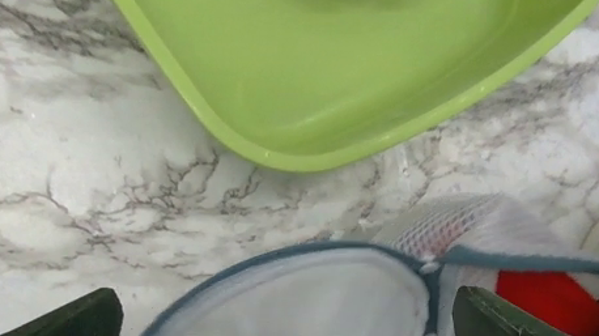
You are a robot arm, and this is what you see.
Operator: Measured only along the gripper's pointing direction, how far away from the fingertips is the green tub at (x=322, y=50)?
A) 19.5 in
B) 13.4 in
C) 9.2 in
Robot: C) 9.2 in
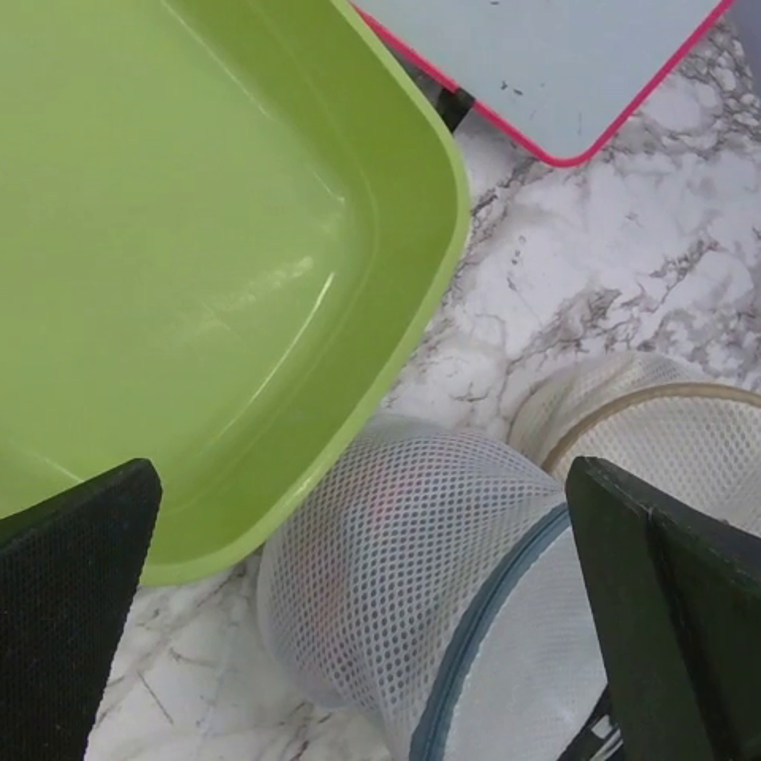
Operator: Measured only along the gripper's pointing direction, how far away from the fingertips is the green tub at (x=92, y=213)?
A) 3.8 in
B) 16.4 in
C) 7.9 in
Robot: C) 7.9 in
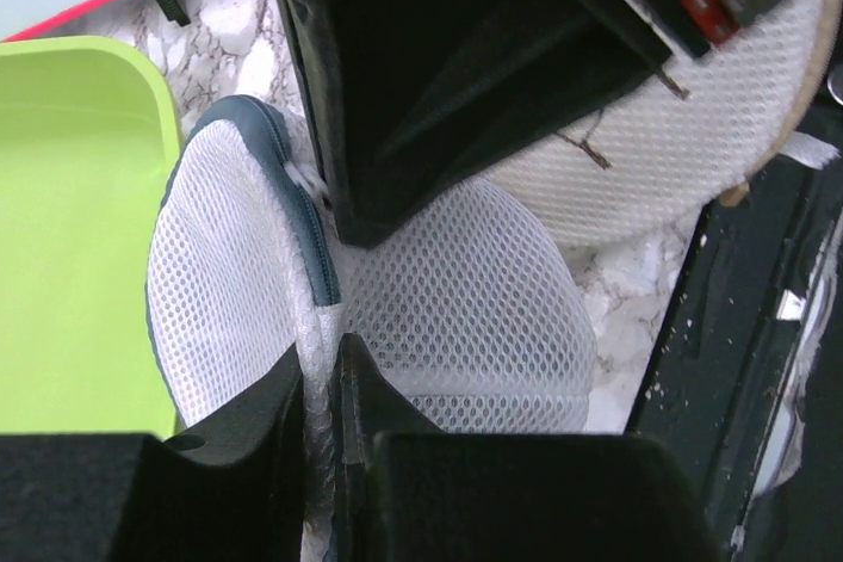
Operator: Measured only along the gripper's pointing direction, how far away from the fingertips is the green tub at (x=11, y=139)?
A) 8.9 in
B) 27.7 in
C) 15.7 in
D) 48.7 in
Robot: A) 8.9 in
